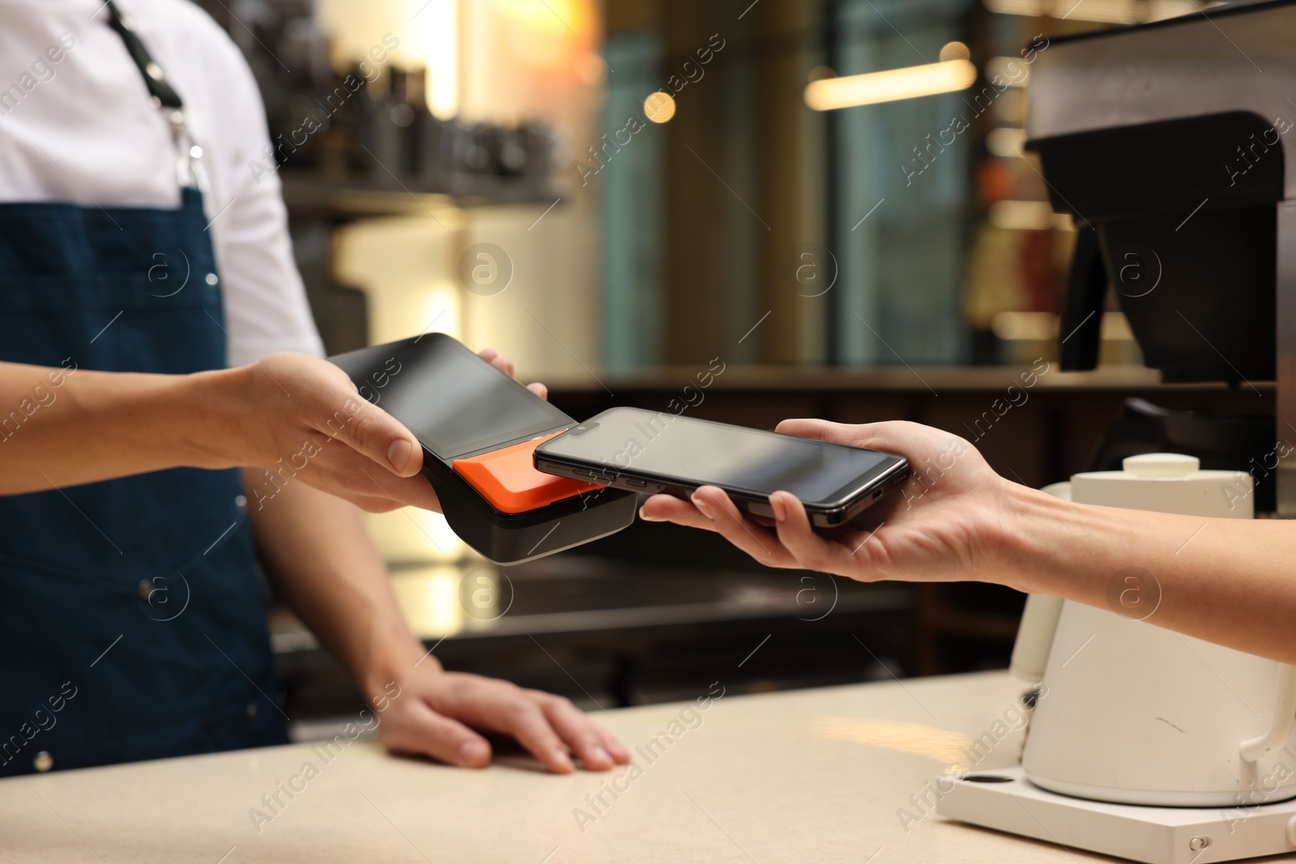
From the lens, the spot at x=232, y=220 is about 107.0 cm away.
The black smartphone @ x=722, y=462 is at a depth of 77.6 cm.
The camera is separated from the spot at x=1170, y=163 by 89.4 cm.
